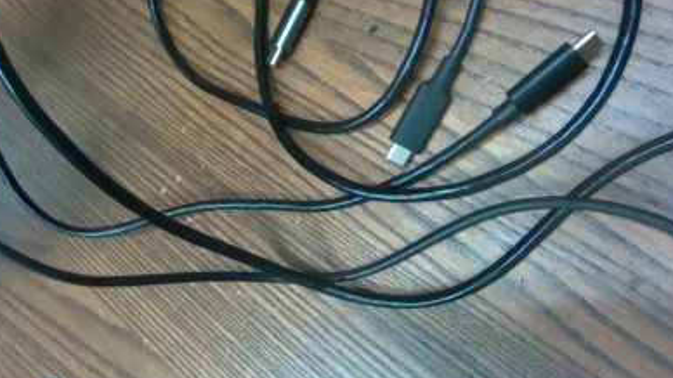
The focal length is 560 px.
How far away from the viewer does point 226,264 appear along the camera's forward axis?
24.3 cm

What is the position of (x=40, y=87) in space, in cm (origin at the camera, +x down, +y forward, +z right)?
(-5.6, 29.7, -16.4)

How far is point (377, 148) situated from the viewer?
0.710 ft

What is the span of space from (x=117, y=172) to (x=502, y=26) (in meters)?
0.186

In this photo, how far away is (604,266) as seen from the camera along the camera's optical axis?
0.185 m

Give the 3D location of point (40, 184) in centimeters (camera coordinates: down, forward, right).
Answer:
(-0.3, 29.6, -16.4)

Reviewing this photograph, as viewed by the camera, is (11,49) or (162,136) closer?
(162,136)

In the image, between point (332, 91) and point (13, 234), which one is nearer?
point (332, 91)

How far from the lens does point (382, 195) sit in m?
0.212

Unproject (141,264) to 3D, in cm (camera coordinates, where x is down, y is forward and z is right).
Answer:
(3.7, 26.4, -9.5)

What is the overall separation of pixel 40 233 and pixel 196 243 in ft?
0.375

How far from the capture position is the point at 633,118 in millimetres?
183

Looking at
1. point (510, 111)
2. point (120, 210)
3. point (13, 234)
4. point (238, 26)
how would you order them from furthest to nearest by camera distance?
1. point (13, 234)
2. point (120, 210)
3. point (238, 26)
4. point (510, 111)

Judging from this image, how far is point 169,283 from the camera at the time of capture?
0.256 metres

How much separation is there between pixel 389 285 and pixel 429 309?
17mm

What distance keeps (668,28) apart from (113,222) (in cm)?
23.8

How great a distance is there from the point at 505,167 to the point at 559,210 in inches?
0.85

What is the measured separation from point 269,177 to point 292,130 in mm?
22

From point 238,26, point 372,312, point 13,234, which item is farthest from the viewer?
point 13,234

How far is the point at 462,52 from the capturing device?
0.202m

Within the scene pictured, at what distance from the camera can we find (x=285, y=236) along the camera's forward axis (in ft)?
0.758

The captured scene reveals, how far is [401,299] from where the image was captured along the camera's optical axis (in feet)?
0.685

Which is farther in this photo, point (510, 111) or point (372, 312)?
point (372, 312)
